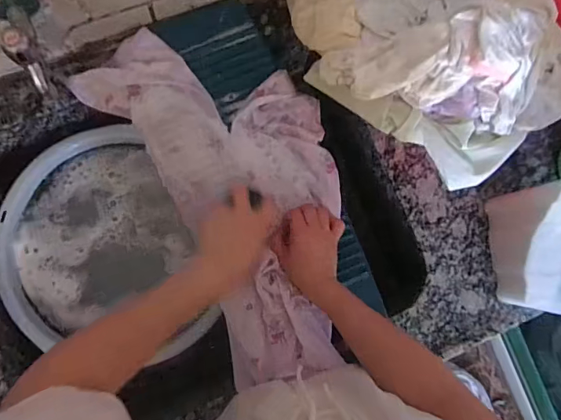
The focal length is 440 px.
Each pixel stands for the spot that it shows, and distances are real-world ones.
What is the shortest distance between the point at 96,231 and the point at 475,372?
1447 millimetres

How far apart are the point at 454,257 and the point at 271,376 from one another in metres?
0.318

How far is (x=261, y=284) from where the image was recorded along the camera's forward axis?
22.40 inches

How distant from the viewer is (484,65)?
1.511 feet

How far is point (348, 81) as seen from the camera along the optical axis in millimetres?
488

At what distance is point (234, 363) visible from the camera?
0.611 meters

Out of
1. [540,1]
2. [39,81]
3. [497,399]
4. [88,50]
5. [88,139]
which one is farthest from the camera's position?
[497,399]

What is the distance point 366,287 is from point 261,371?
18.2 cm

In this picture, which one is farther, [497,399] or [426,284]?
[497,399]

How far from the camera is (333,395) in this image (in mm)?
418

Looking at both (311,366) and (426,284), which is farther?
(426,284)

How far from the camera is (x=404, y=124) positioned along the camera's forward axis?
0.497 metres

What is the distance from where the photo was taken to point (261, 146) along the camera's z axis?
0.610 metres

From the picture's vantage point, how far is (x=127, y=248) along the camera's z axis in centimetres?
69.5

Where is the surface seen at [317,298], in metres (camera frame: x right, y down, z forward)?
(0.047, 0.112, 0.554)

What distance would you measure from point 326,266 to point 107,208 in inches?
14.15

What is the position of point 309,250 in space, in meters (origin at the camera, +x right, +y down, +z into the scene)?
(0.037, 0.052, 0.559)

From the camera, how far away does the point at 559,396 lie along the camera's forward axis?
158.3cm

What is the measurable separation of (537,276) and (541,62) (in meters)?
0.265

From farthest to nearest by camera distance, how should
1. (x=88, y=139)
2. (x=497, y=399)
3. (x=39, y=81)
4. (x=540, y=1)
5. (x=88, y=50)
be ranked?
(x=497, y=399) > (x=88, y=139) > (x=88, y=50) > (x=540, y=1) > (x=39, y=81)

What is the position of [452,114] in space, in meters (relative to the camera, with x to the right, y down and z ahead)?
(0.199, -0.111, 0.506)

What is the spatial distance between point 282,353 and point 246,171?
0.248 meters

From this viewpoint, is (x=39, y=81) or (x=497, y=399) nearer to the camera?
(x=39, y=81)
